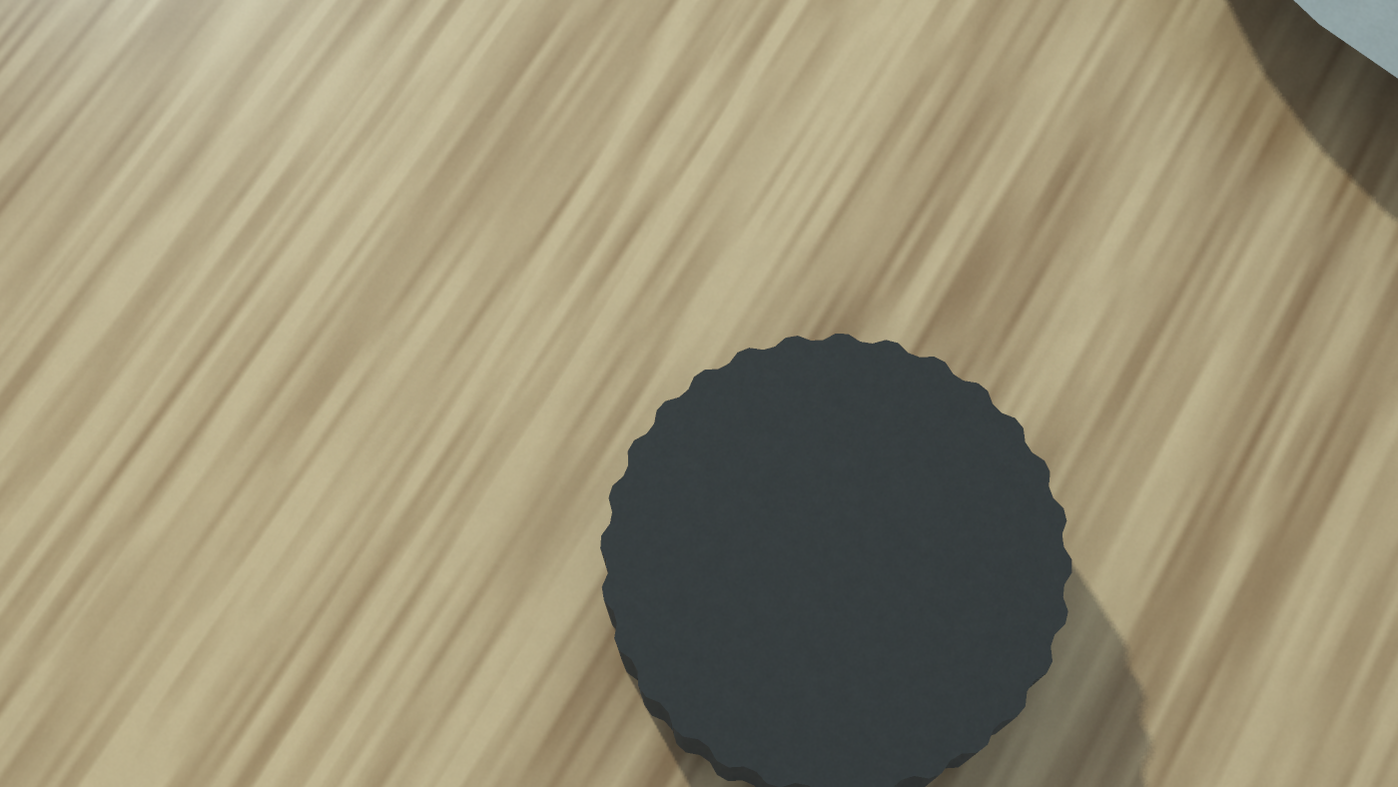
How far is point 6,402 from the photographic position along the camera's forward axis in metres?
0.227

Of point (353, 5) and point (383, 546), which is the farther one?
point (353, 5)

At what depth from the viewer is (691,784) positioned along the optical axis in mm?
209

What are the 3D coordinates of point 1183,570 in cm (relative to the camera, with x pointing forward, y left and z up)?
(21.7, -6.3, -2.3)

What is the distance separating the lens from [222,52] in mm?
244

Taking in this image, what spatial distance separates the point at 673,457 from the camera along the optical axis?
20.6 centimetres

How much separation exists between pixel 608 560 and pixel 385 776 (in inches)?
1.61

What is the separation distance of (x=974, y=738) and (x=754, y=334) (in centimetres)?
6.4

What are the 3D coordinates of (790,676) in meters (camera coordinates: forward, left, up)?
(0.197, -0.011, -0.034)

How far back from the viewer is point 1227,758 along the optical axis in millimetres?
210

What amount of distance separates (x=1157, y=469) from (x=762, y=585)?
0.059 metres

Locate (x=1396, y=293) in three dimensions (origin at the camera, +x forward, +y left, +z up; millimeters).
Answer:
(229, -96, 14)

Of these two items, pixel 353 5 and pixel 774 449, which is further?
pixel 353 5

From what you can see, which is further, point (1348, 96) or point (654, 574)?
point (1348, 96)

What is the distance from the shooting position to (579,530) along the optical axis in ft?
0.722

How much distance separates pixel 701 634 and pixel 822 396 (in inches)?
1.32

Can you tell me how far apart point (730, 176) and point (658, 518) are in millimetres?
57

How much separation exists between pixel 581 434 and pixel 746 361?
0.028 meters

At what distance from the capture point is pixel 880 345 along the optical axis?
21.0 cm

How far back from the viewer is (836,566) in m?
0.201

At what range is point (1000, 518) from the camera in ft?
0.666
